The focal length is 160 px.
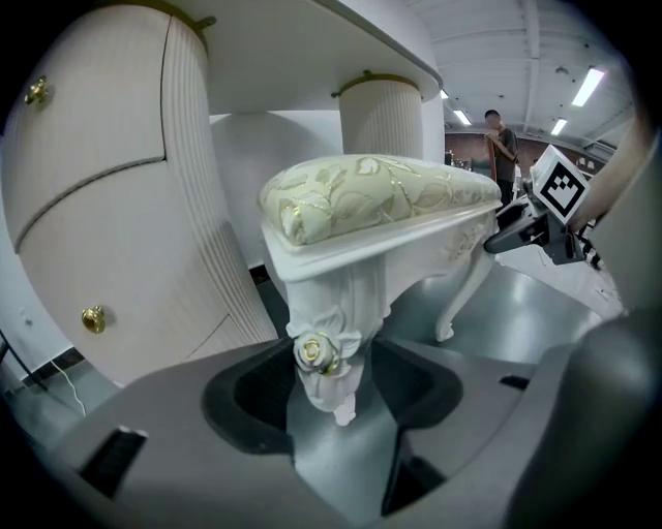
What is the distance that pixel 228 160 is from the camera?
449 millimetres

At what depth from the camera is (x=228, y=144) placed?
41.3 cm

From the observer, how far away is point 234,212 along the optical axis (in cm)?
53.1

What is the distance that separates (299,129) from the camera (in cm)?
52.0

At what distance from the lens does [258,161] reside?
19.99 inches

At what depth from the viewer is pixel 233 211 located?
52.5 centimetres

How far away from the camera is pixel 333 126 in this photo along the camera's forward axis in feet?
1.88

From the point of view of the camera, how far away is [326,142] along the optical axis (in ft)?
2.00

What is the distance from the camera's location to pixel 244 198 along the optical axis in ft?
1.81
